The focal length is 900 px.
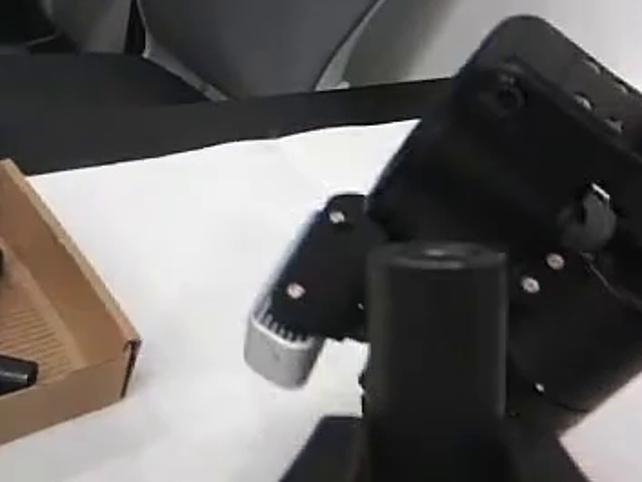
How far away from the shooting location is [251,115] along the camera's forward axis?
68.9 centimetres

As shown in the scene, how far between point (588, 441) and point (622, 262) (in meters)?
0.273

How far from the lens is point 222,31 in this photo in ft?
3.701

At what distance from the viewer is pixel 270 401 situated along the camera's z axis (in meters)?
0.472

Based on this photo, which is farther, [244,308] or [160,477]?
[244,308]

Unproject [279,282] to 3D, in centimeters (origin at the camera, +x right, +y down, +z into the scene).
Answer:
(-1.3, 1.4, 29.3)

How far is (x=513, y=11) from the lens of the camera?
0.953 meters

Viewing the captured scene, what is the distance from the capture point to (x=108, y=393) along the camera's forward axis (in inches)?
17.33

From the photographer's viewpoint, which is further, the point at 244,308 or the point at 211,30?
the point at 211,30

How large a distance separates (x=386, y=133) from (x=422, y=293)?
1.999 feet

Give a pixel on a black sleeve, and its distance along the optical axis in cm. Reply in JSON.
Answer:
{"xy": [435, 335], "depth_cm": 11.1}

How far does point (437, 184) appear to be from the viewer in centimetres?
26.0

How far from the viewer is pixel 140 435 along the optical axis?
17.26 inches

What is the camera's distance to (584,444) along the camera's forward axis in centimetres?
49.5

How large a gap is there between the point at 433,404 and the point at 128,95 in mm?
1184

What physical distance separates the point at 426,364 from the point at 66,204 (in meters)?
0.475

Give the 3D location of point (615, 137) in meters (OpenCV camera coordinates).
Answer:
(0.081, -0.029, 0.240)

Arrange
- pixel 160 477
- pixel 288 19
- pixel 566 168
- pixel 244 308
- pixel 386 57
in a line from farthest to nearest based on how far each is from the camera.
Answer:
pixel 386 57 → pixel 288 19 → pixel 244 308 → pixel 160 477 → pixel 566 168
